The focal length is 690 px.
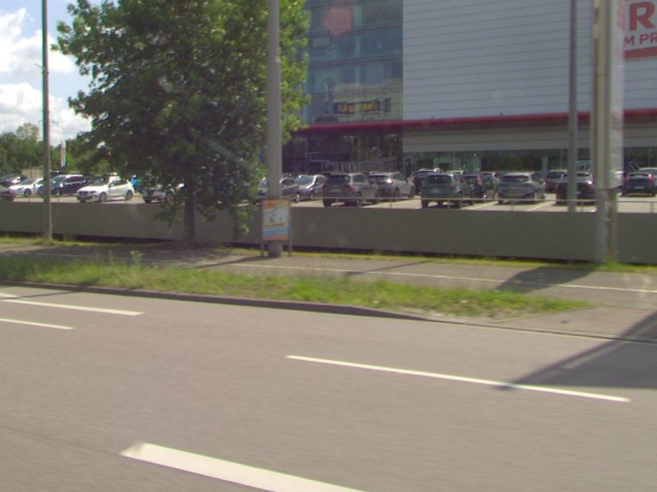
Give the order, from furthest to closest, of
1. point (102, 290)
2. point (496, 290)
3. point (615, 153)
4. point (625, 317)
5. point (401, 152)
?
1. point (401, 152)
2. point (615, 153)
3. point (102, 290)
4. point (496, 290)
5. point (625, 317)

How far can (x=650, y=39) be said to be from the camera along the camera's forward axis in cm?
6585

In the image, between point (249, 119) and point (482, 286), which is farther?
point (249, 119)

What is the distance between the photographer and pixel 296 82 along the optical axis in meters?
18.5

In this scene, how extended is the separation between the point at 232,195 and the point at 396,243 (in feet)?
18.7

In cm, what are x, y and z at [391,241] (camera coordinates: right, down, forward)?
(190, -15, 2196)

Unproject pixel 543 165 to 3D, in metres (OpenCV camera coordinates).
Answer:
(20.96, -7.69, 71.24)

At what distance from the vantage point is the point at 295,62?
18.4 meters

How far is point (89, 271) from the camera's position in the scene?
500 inches

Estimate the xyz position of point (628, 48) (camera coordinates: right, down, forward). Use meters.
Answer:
(27.29, -17.54, 66.57)

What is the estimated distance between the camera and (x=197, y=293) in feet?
36.3

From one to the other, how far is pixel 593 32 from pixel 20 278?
1163 centimetres

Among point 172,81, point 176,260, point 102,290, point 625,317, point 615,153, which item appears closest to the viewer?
point 625,317

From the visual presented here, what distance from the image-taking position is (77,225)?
27.5m

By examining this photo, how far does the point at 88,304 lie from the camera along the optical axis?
33.9ft

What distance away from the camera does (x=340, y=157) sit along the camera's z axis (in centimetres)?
7791

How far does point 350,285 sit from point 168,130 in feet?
29.5

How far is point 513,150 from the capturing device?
2821 inches

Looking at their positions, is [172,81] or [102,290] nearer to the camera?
[102,290]

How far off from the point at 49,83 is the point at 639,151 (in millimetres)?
61057

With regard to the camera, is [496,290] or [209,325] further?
[496,290]

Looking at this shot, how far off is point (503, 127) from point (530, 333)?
6601 cm

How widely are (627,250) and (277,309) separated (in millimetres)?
12538
